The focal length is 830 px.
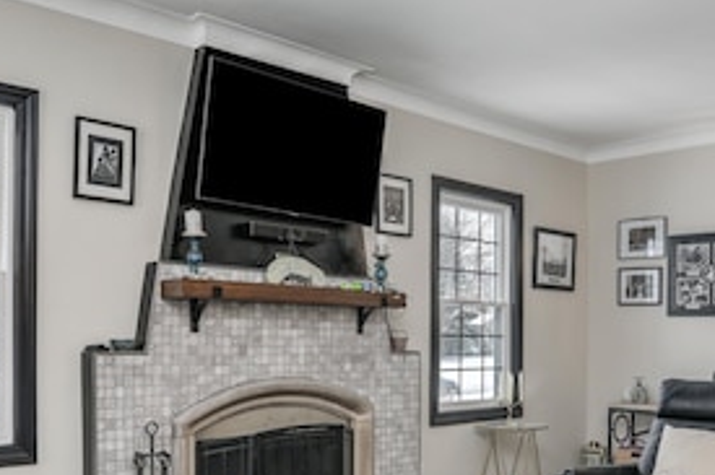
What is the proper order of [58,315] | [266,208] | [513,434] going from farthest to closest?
[513,434]
[266,208]
[58,315]

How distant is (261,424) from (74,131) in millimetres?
1765

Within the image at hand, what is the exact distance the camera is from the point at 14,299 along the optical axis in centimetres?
378

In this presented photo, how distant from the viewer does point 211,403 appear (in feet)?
13.9

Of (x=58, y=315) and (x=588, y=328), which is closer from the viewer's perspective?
(x=58, y=315)

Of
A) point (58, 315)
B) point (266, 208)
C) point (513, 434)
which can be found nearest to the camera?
point (58, 315)

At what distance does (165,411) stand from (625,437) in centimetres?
380

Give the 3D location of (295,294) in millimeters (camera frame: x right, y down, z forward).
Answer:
(-339, 327, 4526)

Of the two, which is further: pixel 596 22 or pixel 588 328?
pixel 588 328

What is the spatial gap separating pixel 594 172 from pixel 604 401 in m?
1.90

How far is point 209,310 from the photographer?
171 inches

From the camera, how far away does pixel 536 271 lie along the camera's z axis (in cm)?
639

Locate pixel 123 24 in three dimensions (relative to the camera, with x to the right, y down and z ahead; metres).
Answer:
(-1.14, -1.01, 4.28)

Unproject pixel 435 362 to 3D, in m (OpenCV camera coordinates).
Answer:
(0.54, 0.87, 5.61)

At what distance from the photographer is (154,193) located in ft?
14.1

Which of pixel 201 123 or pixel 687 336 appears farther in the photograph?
pixel 687 336

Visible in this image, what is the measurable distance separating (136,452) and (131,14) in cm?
215

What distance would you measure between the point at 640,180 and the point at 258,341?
3646 mm

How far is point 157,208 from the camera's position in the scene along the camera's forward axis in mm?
4299

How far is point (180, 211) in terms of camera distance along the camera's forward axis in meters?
4.31

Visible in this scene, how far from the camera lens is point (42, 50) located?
402cm

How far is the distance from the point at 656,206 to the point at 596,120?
0.90 meters

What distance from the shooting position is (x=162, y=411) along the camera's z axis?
409 centimetres
